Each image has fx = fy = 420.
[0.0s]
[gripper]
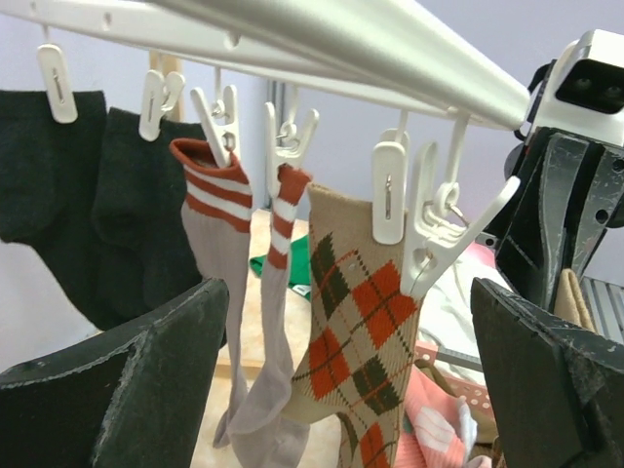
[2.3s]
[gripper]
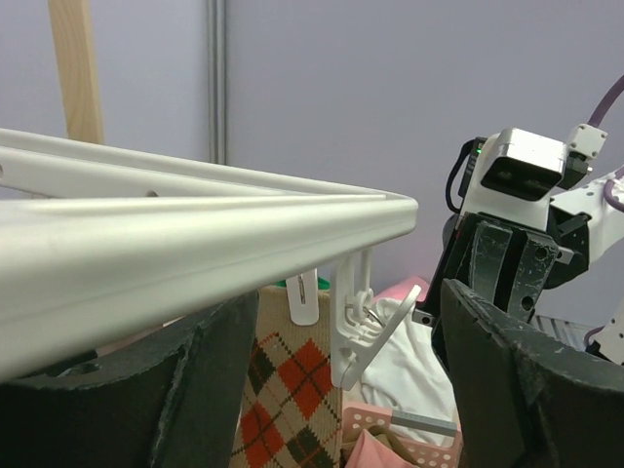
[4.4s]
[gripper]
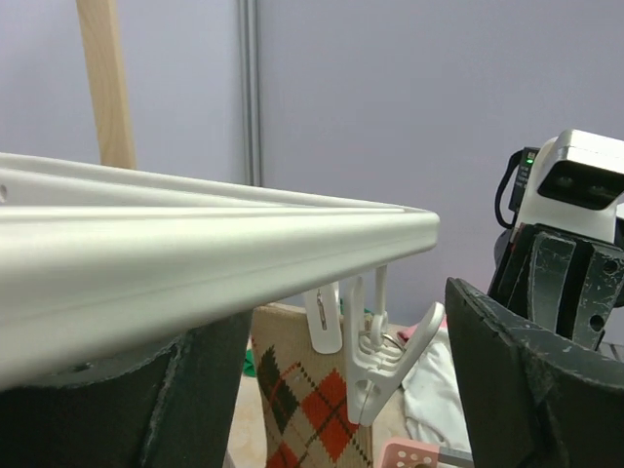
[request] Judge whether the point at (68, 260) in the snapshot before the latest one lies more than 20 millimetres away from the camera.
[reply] Yes.
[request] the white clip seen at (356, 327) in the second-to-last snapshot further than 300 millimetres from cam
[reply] No.
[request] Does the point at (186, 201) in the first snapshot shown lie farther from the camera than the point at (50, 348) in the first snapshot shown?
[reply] No.
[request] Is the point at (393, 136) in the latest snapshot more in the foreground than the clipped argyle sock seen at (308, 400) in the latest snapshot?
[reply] No.
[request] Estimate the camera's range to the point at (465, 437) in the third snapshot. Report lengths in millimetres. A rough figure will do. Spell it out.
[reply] Five hundred fifty-seven millimetres.
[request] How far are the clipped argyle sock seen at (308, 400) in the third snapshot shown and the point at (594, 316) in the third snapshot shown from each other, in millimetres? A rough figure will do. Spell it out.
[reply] One hundred sixty-nine millimetres.
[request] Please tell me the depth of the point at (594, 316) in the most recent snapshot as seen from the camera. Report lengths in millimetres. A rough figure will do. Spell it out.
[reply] Two hundred twenty-seven millimetres.
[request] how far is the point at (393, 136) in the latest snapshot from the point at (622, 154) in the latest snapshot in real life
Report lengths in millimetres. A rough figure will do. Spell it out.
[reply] Six hundred twenty-six millimetres.
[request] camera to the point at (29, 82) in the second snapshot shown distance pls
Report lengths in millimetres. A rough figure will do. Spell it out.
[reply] Five hundred twenty-eight millimetres.
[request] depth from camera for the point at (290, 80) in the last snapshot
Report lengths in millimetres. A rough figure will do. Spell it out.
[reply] Eight hundred sixty-five millimetres.
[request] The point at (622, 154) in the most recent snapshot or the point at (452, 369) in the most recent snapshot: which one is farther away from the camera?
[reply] The point at (452, 369) in the most recent snapshot.
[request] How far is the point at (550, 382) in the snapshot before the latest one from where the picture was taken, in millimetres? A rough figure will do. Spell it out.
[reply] Sixty-four millimetres.
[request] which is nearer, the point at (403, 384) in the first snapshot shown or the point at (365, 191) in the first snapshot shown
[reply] The point at (403, 384) in the first snapshot shown.
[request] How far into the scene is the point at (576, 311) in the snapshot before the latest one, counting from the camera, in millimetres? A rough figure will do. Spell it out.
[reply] Eight hundred forty-seven millimetres.
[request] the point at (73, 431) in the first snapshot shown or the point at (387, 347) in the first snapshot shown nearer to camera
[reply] The point at (73, 431) in the first snapshot shown.
